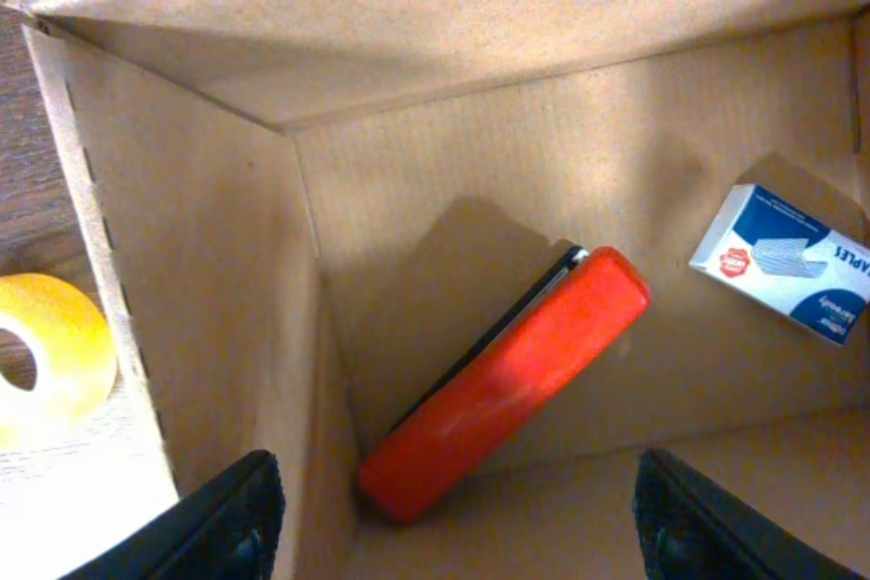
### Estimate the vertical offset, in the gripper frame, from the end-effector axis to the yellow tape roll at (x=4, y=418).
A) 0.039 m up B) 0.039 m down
B) 0.039 m down

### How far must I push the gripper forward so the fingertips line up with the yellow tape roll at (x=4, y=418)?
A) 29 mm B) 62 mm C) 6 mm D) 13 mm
B) 62 mm

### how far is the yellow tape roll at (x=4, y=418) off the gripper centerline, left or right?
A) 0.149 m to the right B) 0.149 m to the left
B) 0.149 m to the left

